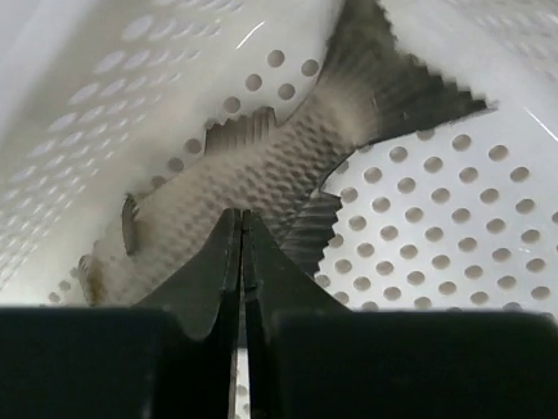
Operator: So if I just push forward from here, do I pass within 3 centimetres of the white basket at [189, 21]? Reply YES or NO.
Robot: NO
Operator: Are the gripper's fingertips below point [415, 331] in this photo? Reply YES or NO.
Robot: NO
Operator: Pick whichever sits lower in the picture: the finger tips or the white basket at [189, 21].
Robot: the finger tips
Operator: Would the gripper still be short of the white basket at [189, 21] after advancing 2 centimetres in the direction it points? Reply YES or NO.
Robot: YES
